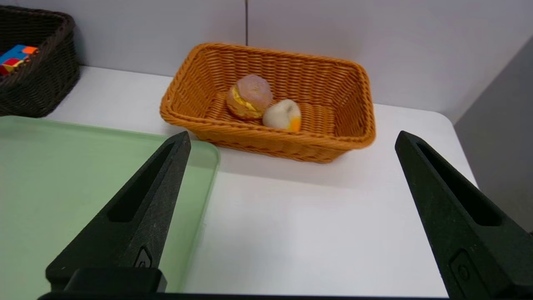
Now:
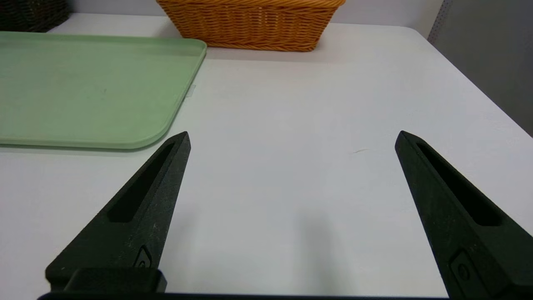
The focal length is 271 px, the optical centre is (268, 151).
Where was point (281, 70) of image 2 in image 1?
[294, 198]
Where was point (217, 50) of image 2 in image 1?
[231, 153]
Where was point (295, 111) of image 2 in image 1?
[301, 280]
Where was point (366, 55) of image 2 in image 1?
[387, 171]
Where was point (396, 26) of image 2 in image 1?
[427, 112]
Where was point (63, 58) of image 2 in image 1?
[73, 163]
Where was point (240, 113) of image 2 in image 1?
[246, 280]
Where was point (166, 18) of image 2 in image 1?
hidden
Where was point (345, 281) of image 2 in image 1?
out of view
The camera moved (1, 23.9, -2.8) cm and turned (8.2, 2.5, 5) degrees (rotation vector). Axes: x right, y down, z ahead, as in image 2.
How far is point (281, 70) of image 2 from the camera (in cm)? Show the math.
Match in image 1: (294, 198)
Lens distortion: small
Corrected for the turn = (294, 198) rotated by (-8.2, -2.5, -5) degrees = (289, 237)
Disparity in y = 237 - 70 = 167 px
Pixels from centre = 237 - 151 = 86 px
Depth = (focal length × move down - pixels from centre × move ahead) / disparity = (271 × 23.9 - 86 × (-2.8)) / 167 = (6476.9 - (-240.8)) / 167 = 6717.7 / 167 = 40.2 cm
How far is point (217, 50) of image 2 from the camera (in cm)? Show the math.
Match in image 1: (231, 153)
Lens distortion: small
Corrected for the turn = (231, 153) rotated by (-8.2, -2.5, -5) degrees = (220, 196)
Disparity in y = 196 - 50 = 146 px
Pixels from centre = 196 - 151 = 45 px
Depth = (focal length × move down - pixels from centre × move ahead) / disparity = (271 × 23.9 - 45 × (-2.8)) / 146 = (6476.9 - (-126)) / 146 = 6602.9 / 146 = 45.2 cm
